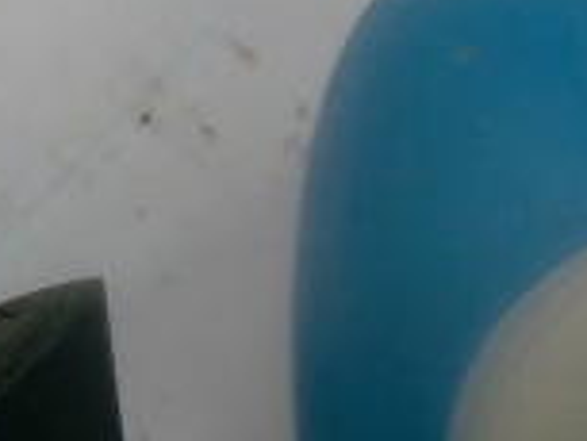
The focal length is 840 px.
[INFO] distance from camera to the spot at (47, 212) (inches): 9.1
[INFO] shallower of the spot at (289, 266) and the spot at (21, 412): spot at (21, 412)
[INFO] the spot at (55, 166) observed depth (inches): 9.1
